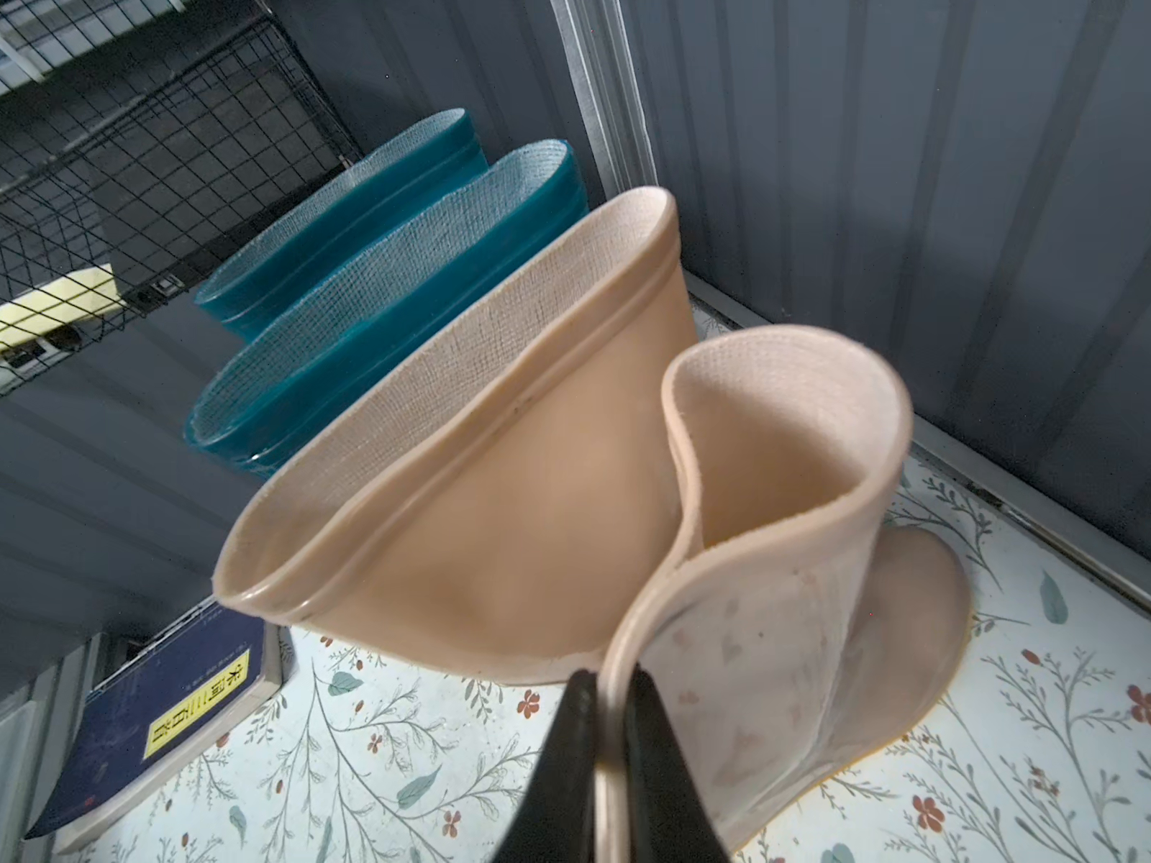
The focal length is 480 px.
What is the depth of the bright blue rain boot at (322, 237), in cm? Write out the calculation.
Actual size ≈ 15.8 cm
Edges: (214, 316), (473, 128)
Size in pixels = √((473 − 214)² + (316 − 128)²) = 320 px
Distance from the camera = focal length × actual size / size in pixels = 480 × 15.8 / 320 = 23.7 cm
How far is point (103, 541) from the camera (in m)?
0.464
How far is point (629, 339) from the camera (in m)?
0.158
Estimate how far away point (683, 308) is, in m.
0.178
